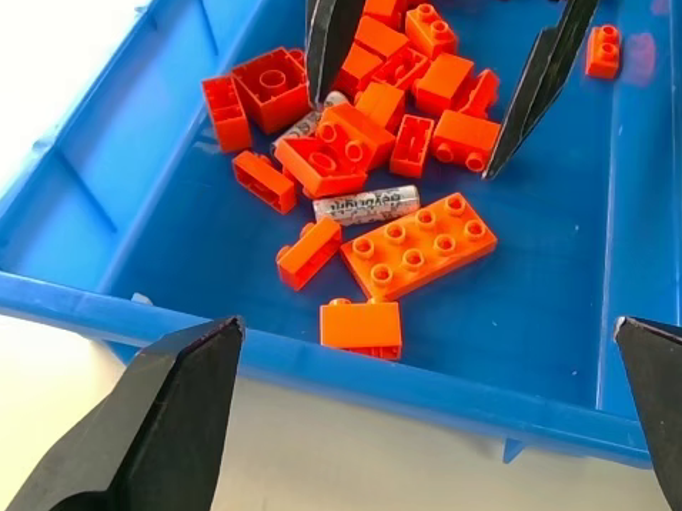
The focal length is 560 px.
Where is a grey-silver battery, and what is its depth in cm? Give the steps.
Position in the image: (377, 206)
Edges: (316, 215), (419, 199)
Span in the image = sqrt((419 - 316)**2 + (215 - 199)**2) = 104 px
Real span ~ 4.2 cm
Depth = focal length * real span / span in the image = 560 * 4.2 / 104 = 22.6 cm
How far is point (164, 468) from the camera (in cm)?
6.7
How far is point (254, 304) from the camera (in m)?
0.216
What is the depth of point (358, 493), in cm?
18.9
